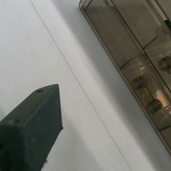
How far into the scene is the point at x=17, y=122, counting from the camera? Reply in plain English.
The distance from the camera to the point at x=17, y=122 is 68 mm.
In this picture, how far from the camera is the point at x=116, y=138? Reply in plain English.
The z-distance from the camera to the point at x=116, y=138 is 159 mm.
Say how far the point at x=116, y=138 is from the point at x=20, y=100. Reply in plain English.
In the real scene, the point at x=116, y=138 and the point at x=20, y=100 are separated by 78 mm, point to point.
